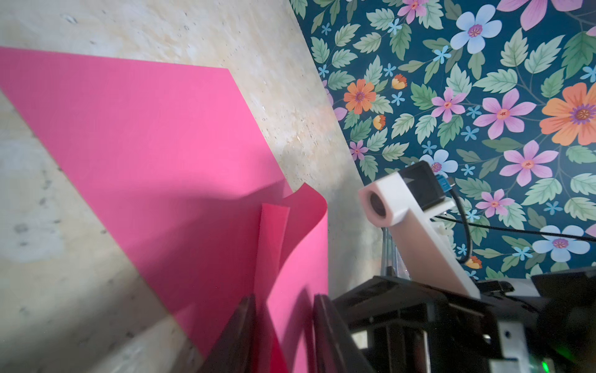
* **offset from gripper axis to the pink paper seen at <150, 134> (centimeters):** left: 7 / up: 6
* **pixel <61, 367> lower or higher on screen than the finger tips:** lower
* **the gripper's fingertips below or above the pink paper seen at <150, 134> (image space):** below
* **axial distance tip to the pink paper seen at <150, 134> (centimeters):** 4
